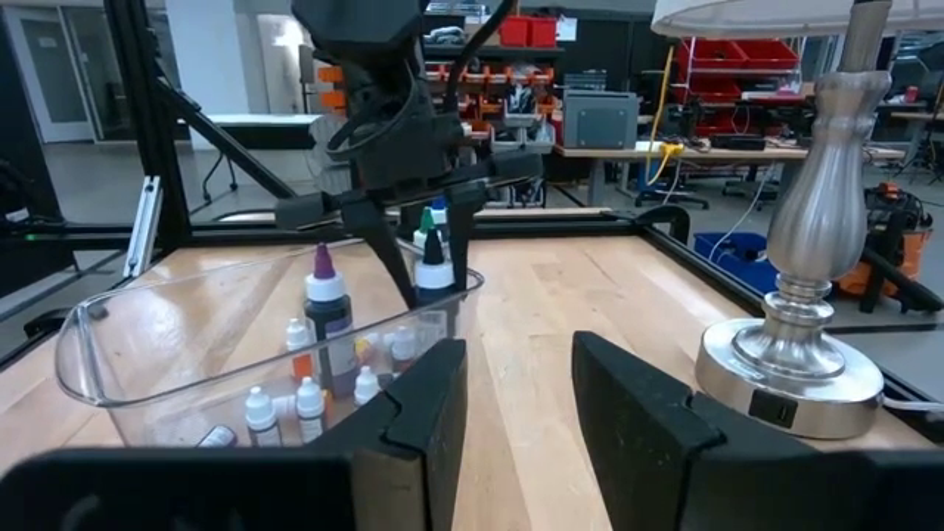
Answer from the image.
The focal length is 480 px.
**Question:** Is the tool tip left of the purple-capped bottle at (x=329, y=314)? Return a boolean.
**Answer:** false

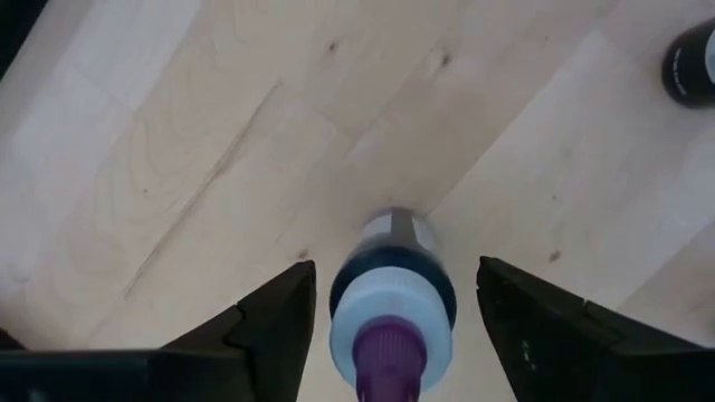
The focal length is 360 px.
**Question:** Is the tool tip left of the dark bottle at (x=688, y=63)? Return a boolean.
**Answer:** true

